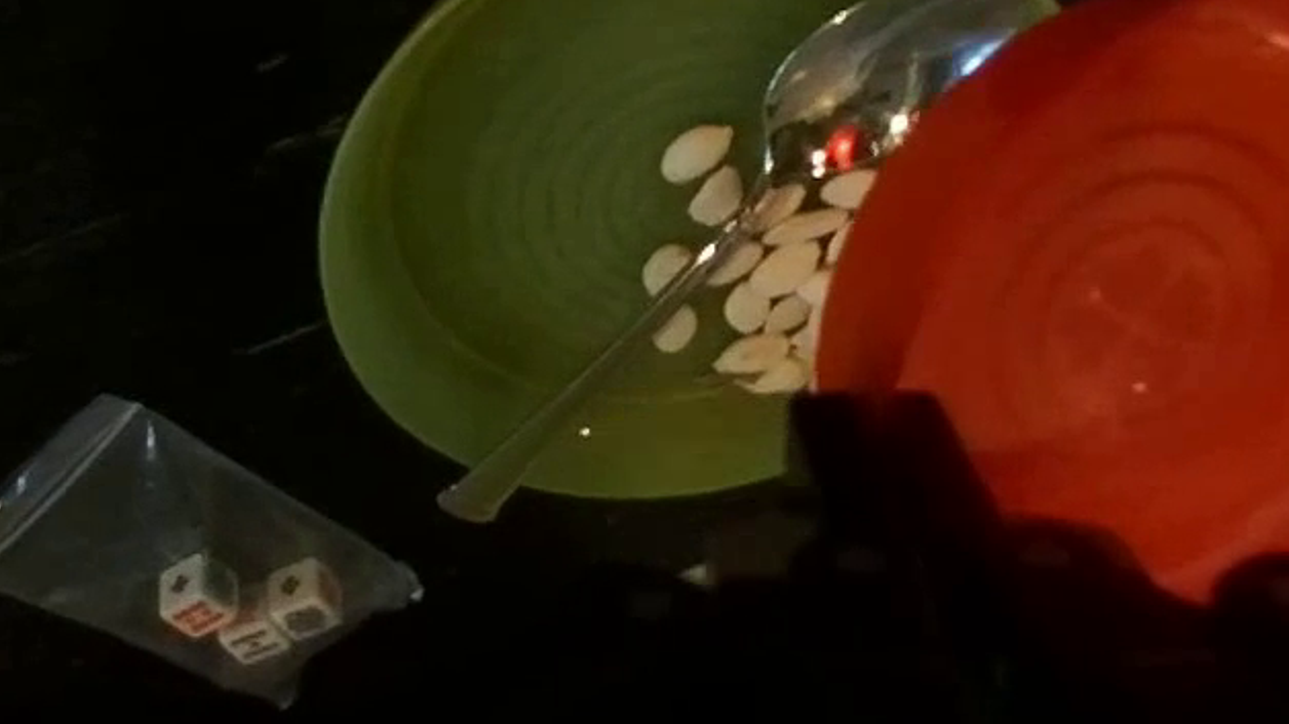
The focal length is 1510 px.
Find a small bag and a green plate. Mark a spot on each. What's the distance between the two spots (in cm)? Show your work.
Small bag: pixel (140, 534), depth: about 42.0 cm
Green plate: pixel (614, 35), depth: about 33.6 cm
Gap across the image: about 18.1 cm
Depth gap = 42.0 - 33.6 = 8.4 cm
Total distance = sqrt(gap across the image^2 + depth gap^2) = sqrt(18.1^2 + 8.4^2) = 20.0 cm
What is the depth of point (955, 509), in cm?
13.9
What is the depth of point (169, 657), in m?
0.457
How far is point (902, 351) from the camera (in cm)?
17.1
